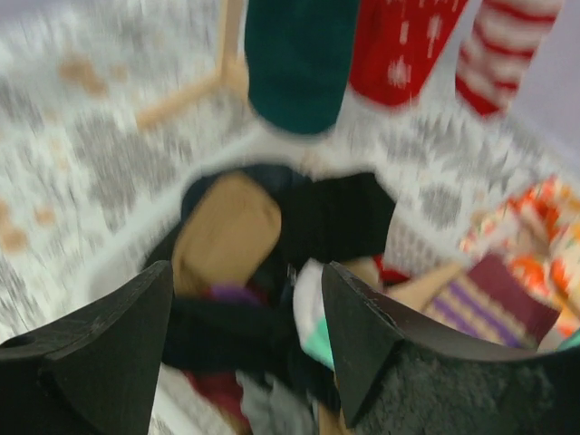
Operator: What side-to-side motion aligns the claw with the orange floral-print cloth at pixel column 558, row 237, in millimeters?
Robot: It comes to 346 mm right.
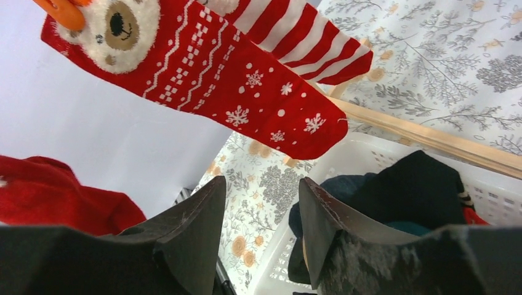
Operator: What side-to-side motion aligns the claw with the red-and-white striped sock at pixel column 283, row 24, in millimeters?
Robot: It comes to 18 mm right.
